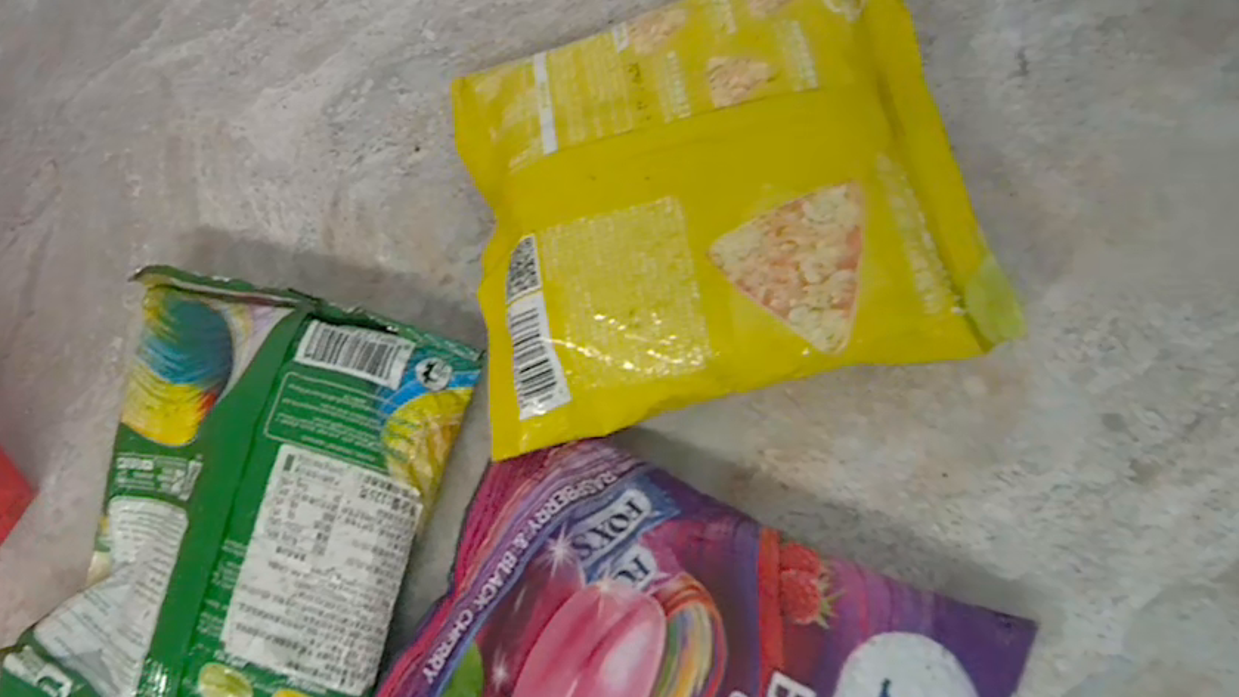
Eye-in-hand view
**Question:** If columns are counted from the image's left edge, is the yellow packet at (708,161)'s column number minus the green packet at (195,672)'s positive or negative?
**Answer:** positive

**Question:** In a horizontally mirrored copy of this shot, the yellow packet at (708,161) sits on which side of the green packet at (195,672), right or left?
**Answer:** left

